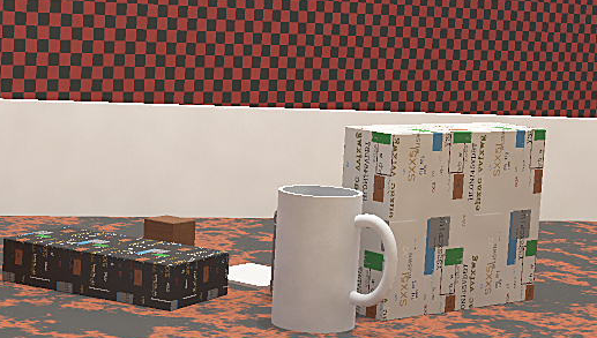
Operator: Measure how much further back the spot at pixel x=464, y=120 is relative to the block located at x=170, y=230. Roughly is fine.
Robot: 1 foot
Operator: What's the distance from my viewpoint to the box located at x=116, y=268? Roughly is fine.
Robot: 4 feet
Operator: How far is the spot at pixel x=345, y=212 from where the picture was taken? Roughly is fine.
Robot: 4 feet
